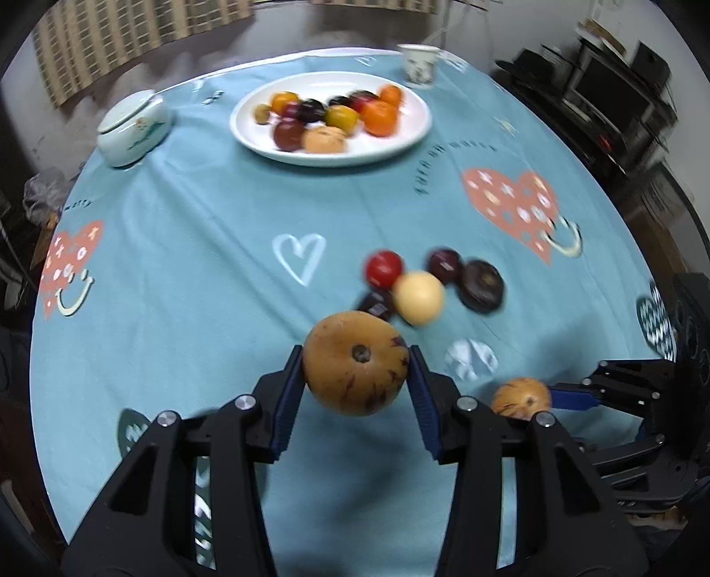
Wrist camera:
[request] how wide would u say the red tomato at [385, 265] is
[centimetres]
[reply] 2.6 cm
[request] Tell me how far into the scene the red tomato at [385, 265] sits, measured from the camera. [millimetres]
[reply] 199 mm
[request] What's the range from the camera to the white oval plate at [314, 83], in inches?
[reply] 13.6 in
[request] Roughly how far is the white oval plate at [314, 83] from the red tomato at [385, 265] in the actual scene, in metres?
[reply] 0.346 m
